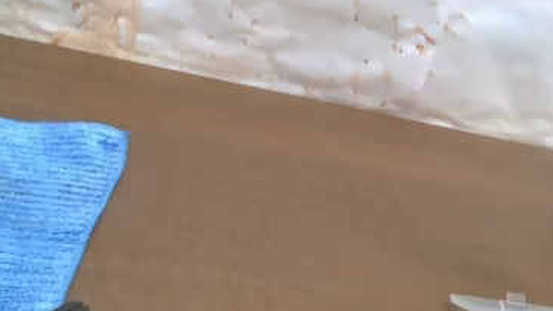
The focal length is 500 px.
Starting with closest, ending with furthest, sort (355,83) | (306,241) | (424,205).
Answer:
(306,241)
(424,205)
(355,83)

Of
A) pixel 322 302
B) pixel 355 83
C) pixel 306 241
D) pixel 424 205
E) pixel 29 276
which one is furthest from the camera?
pixel 355 83

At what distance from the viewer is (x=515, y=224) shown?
48.6cm

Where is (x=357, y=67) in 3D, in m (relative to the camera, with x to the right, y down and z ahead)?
(0.103, -0.111, 0.621)

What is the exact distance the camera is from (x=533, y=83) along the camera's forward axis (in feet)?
2.12

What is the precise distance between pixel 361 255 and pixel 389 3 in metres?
0.33

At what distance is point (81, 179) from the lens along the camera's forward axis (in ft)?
1.26

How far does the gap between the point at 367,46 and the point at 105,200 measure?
37.6 cm

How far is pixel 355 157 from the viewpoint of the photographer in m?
0.53

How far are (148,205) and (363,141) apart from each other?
0.27m

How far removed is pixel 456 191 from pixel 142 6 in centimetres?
40.6

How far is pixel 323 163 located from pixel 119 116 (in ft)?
0.67

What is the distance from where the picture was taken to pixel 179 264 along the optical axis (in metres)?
0.34

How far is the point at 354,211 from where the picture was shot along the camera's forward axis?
1.449 ft

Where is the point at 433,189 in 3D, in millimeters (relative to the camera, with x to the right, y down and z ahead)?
(165, 36, 509)

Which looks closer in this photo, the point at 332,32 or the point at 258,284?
the point at 258,284

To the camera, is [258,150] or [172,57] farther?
[172,57]

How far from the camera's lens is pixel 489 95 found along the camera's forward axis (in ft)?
2.14

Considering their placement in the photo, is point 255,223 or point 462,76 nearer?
point 255,223

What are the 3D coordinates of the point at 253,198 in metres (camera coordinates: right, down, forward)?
(-0.018, 0.037, 0.422)

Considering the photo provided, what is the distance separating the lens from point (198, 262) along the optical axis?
0.34 m

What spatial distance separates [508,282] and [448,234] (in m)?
0.07

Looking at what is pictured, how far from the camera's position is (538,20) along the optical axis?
23.84 inches
